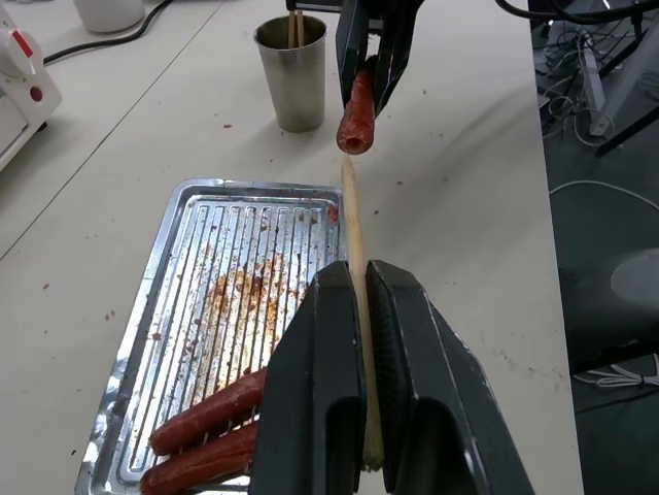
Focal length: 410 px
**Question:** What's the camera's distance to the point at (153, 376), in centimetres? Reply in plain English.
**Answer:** The distance from the camera to the point at (153, 376) is 24.2 centimetres.

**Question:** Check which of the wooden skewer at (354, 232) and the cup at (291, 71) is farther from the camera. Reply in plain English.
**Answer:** Of the pair the wooden skewer at (354, 232) and the cup at (291, 71), the one farther out is the cup.

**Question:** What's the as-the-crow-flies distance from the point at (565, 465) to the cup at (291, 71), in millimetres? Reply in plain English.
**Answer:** The straight-line distance between the point at (565, 465) and the cup at (291, 71) is 325 millimetres.

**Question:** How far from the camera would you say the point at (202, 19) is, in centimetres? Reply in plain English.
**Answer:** The camera sees the point at (202, 19) at a depth of 55.3 centimetres.

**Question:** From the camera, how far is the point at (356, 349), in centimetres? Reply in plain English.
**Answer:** In this image, the depth of the point at (356, 349) is roughly 6.5 centimetres.

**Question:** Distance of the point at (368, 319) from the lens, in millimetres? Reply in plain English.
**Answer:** Looking through the camera, the point at (368, 319) is about 85 millimetres away.

